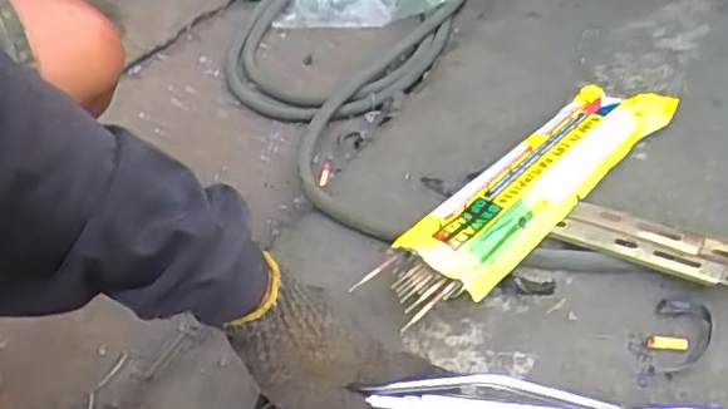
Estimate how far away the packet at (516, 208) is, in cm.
64.8
